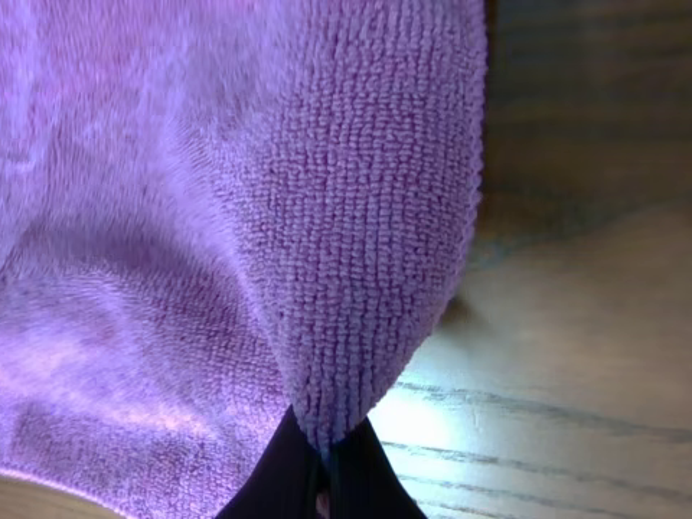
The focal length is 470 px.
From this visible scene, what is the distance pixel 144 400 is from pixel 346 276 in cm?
11.1

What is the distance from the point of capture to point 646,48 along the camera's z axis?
0.369ft

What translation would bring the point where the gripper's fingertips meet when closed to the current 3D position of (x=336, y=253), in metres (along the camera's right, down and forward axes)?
(0.003, -0.036, 0.007)

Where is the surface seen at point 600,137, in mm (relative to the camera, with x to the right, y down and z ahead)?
(64, -30, 119)

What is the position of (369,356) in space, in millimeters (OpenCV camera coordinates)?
(5, 19, 93)

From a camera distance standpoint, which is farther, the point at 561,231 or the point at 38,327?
the point at 38,327

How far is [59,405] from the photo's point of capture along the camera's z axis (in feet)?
0.601

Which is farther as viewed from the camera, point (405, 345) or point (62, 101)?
point (62, 101)

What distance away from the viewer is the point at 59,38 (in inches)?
5.94

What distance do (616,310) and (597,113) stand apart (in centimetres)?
5.2

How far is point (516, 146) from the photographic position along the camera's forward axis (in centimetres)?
12.5

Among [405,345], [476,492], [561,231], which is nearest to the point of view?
[405,345]

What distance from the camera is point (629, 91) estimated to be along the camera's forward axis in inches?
4.55

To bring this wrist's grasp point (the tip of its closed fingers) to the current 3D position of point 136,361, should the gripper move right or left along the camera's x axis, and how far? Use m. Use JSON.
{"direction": "left", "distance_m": 0.070}

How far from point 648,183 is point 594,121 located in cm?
2.0

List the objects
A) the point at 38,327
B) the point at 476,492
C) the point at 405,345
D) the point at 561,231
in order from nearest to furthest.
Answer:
the point at 405,345 < the point at 561,231 < the point at 476,492 < the point at 38,327

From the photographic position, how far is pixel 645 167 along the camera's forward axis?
0.118 m

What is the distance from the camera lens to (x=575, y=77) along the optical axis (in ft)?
0.387

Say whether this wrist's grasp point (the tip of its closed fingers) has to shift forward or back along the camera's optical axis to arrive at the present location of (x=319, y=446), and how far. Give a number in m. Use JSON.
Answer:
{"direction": "back", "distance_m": 0.026}

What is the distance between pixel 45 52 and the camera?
154 millimetres

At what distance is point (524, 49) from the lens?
4.72 inches

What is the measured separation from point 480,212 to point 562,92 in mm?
36

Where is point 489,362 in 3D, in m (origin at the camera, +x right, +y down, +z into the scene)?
(0.042, 0.030, 0.140)

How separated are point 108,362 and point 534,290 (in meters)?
0.148

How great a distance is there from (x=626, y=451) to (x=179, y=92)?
0.168 metres

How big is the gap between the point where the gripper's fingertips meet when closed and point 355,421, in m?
0.017

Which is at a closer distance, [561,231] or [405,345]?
[405,345]
